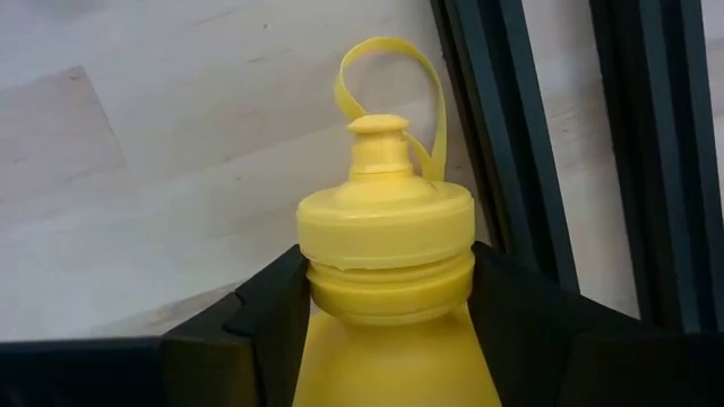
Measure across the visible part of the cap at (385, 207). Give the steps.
Actual span: about 3.7 cm
Edge pixels: (385, 115), (385, 267)
Span in the image = 267 - 115 = 152 px
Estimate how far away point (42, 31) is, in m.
0.12
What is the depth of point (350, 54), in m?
0.13
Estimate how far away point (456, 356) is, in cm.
8.5
